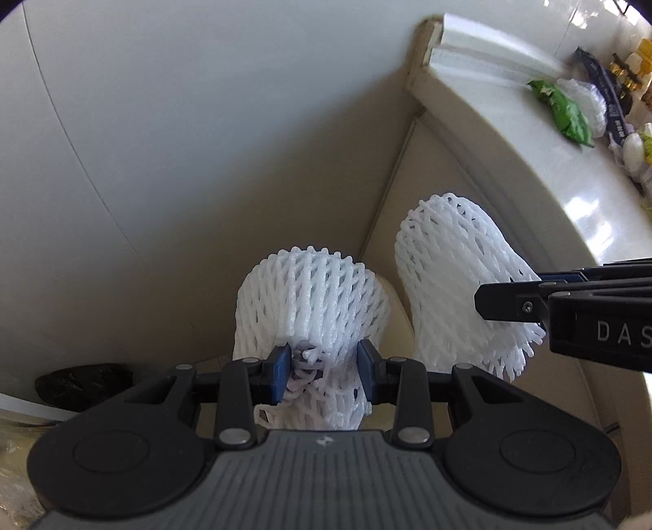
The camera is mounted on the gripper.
Operator: I'd like the distance from the camera to pixel (x=372, y=36). Give it in mm. Return JSON.
Robot: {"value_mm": 201}
Operator: Taking depth into account, what's the distance between pixel (x=71, y=226) and the dark crumpled bag near (x=82, y=383)? Give it in mm. Return JSON.
Robot: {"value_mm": 520}
Operator: Please tell me whether pixel (x=377, y=166) or the dark crumpled bag near (x=82, y=383) is farther from the camera. Return JSON.
Robot: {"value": "dark crumpled bag near (x=82, y=383)"}
Operator: How far from pixel (x=372, y=36) is pixel (x=377, y=166)? Give it in mm. Return JSON.
Robot: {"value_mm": 176}
Operator: What distance is pixel (x=488, y=120) from the camera at? Give it in mm. Return JSON.
Robot: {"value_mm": 195}
Operator: Depth reading at pixel (x=71, y=226)? Give it in mm. Return JSON.
Robot: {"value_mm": 234}
